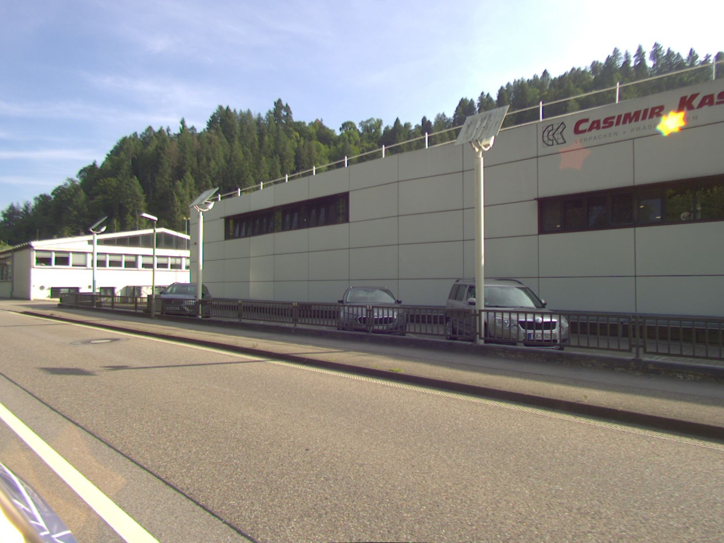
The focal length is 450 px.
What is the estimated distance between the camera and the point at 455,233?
57.8 feet

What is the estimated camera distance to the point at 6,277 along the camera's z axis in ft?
140

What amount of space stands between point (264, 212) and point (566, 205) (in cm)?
1728

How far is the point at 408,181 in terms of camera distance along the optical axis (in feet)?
62.6

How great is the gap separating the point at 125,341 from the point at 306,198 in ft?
44.5

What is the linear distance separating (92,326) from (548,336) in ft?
47.4

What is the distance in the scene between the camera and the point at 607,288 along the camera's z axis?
13.8 m

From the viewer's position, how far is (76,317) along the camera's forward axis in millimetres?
19189

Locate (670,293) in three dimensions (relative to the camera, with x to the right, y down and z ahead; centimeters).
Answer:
(890, 63, 1261)

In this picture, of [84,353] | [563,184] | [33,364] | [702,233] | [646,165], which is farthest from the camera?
[563,184]

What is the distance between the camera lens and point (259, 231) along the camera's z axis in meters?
27.3

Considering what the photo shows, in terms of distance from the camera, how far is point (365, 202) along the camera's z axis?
20.6 meters

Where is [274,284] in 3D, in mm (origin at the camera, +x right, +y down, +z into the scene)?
(-4783, 709, 25281)

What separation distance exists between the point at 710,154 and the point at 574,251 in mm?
4397

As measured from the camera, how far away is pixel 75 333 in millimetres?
13848

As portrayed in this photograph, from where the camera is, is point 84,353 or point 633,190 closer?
point 84,353

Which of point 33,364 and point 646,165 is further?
point 646,165

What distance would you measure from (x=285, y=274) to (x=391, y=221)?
7.80 metres

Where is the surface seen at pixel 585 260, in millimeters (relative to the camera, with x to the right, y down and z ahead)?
(7225, -355, 14271)

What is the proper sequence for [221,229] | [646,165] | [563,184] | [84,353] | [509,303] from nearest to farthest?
[84,353] → [509,303] → [646,165] → [563,184] → [221,229]

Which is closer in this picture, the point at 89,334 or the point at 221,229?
the point at 89,334

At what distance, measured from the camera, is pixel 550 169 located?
15.1 metres

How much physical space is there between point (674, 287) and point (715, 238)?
1638 mm
